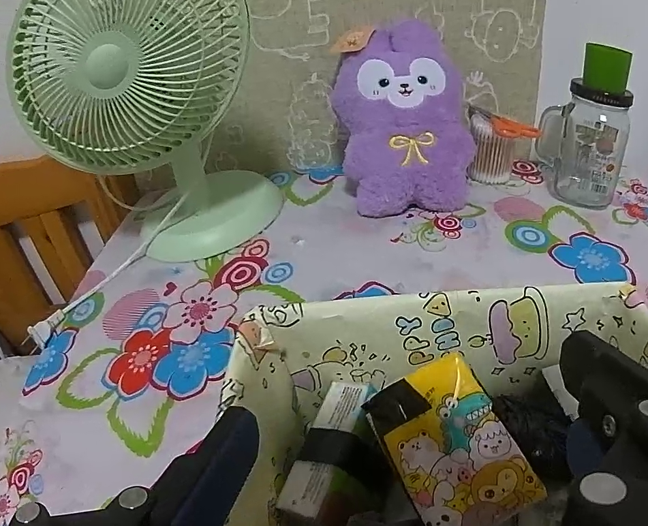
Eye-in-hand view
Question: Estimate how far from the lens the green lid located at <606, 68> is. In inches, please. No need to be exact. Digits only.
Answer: 13

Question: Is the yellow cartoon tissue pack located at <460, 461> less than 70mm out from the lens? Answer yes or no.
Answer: no

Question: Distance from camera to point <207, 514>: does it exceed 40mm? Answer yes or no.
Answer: yes

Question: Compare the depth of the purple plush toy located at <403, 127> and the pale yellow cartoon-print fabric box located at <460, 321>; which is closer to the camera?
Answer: pale yellow cartoon-print fabric box

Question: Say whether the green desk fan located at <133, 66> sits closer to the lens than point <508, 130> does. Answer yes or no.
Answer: yes

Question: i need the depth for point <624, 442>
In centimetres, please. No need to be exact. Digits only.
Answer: 5

